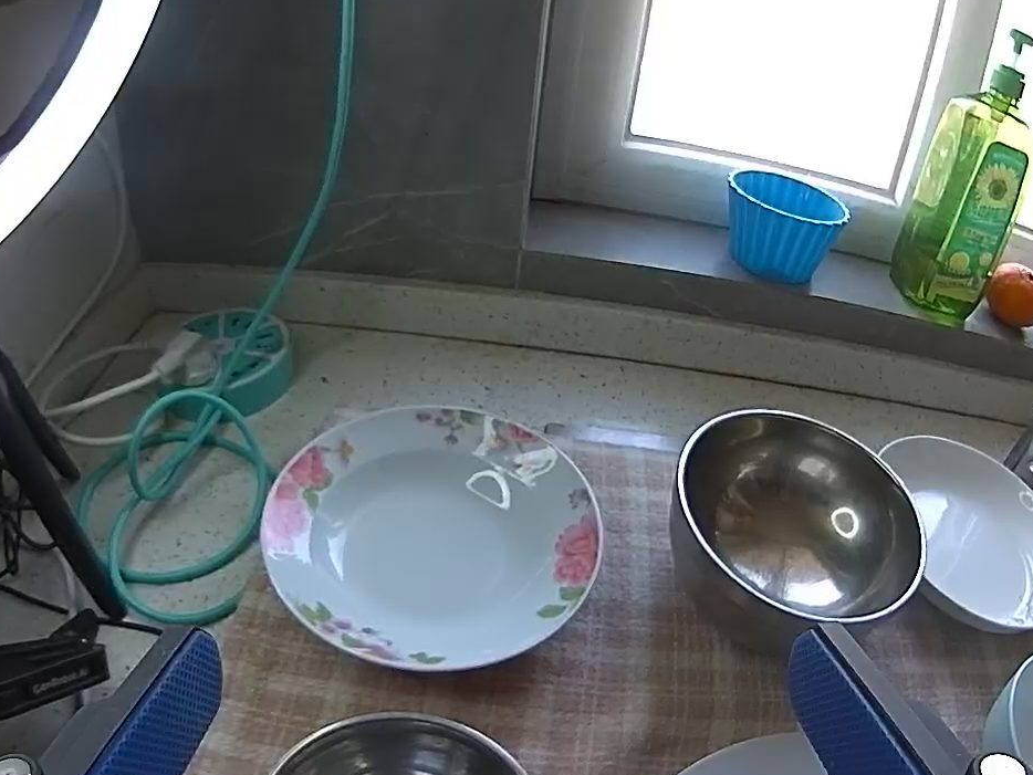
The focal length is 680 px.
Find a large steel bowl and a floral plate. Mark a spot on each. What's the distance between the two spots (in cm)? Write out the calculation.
Large steel bowl: pixel (796, 525), depth ≈ 35.9 cm
Floral plate: pixel (431, 536), depth ≈ 38.0 cm
Difference in the image plane ≈ 20.7 cm
Depth difference = 38.0 - 35.9 = 2.1 cm
Total distance = √(difference in the image plane² + depth difference²) = √(20.7² + 2.1²) = 20.8 cm
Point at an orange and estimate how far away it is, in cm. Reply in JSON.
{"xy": [1018, 296], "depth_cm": 52.6}
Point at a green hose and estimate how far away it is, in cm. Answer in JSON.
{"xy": [188, 470], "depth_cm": 44.0}
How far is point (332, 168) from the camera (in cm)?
40.5
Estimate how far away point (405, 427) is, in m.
0.41
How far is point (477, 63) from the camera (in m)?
0.44
